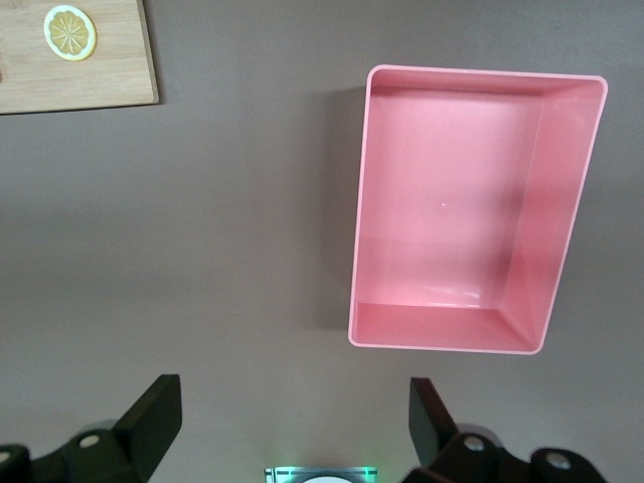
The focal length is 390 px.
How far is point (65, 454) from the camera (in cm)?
10.0
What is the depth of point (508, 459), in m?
0.10
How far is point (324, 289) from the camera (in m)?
0.56
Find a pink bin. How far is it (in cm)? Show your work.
Location: (477, 155)
Endpoints: (358, 202), (574, 218)
Apparent size = √((574 - 358)² + (218 - 202)²) = 217 px
Physical size ≈ 25.1 cm
Distance = focal length · physical size / apparent size = 390 · 25.1 / 217 = 45.1 cm
